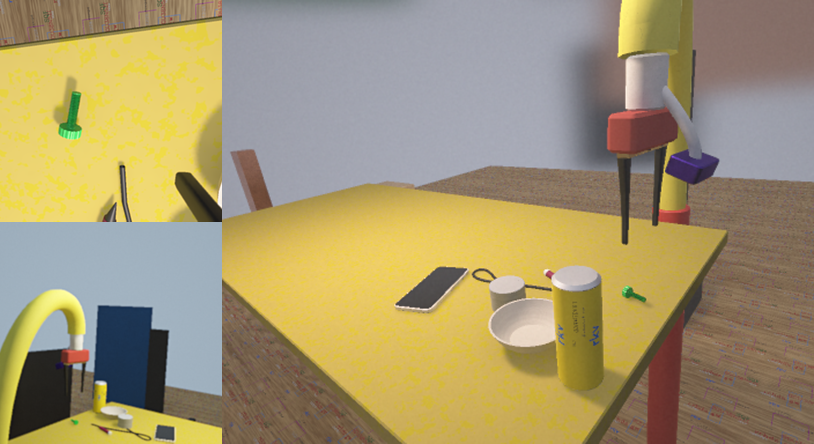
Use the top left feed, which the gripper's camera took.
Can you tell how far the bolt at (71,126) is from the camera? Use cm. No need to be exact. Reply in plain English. The estimated depth of the bolt at (71,126) from the camera is 20 centimeters.
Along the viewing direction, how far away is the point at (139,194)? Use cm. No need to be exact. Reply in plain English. In camera coordinates, the point at (139,194) has a depth of 25 centimeters.
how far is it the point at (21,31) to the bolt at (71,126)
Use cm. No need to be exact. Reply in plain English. The real-world distance between the point at (21,31) and the bolt at (71,126) is approximately 87 centimeters.
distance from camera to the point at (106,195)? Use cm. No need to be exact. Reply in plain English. The range from the camera to the point at (106,195) is 25 centimeters.
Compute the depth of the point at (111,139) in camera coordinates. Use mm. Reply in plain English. From the lens, the point at (111,139) is about 228 millimeters away.
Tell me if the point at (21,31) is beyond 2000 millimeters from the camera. No.
